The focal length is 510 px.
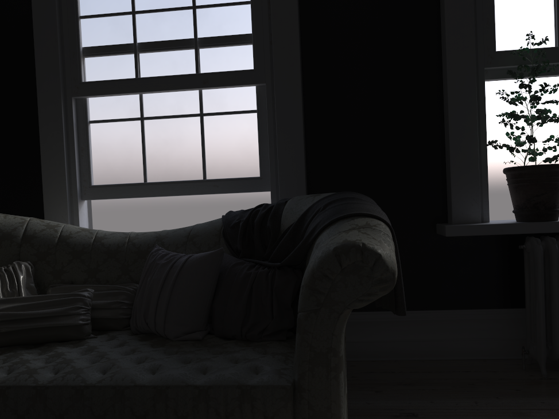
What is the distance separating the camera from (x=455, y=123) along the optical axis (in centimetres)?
325

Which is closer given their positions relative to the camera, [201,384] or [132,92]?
[201,384]

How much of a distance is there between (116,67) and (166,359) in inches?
88.5

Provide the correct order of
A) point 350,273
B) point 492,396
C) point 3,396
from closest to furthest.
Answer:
point 350,273, point 3,396, point 492,396

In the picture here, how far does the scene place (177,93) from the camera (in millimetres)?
3571

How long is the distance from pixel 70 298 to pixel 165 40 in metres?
1.88

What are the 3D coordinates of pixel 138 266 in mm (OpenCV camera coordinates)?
(-808, 330, 2923)

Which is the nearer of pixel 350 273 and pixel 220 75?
pixel 350 273

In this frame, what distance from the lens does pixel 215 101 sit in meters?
3.54

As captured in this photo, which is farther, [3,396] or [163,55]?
[163,55]

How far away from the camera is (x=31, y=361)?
221 centimetres

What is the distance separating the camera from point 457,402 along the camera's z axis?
2.66 m

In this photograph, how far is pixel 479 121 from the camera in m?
3.27

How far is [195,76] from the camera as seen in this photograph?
347 cm

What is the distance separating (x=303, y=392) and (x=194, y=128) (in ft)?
7.28

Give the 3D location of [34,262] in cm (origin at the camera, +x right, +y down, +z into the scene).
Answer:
(-142, 31, 297)

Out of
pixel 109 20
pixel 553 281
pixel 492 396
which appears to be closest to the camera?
pixel 492 396

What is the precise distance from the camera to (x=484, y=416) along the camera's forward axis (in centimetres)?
247

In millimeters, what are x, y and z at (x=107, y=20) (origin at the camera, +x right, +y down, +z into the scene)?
(-1194, -1307, 3565)

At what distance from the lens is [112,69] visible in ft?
11.7

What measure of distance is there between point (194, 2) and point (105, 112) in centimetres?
98

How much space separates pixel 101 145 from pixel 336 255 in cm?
242

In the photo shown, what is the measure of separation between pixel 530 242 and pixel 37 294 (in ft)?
9.48
